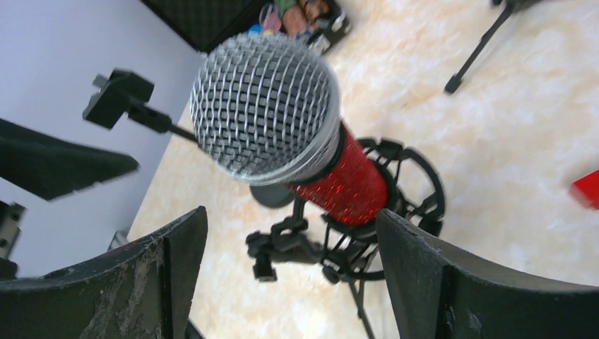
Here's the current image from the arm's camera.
Tell the distance of the fingers tips to the stand seen at (280,246). Reply in plain English.
The gap is 0.084m.
What's the distance between the gripper's fingertips and the small red block? Reply in plain English.
0.257m away.
